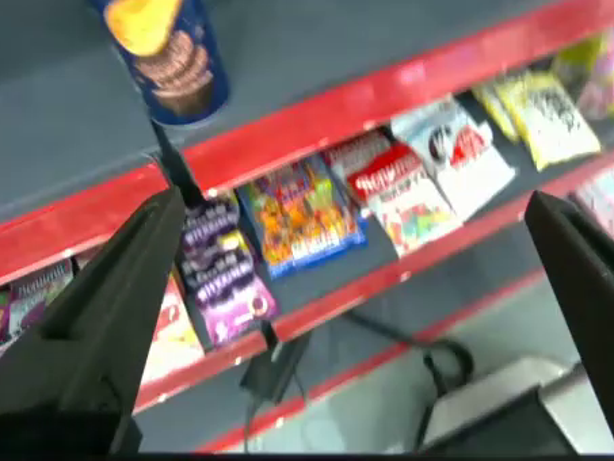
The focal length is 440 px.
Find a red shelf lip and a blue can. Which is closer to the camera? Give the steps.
Red shelf lip: at (357, 106), depth ≈ 34.2 cm
Blue can: at (149, 6), depth ≈ 24.1 cm
Compare the depths: 24.1 < 34.2
Closer to the camera: blue can
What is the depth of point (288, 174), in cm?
74.6
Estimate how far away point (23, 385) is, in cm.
6.7
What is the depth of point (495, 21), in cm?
35.9
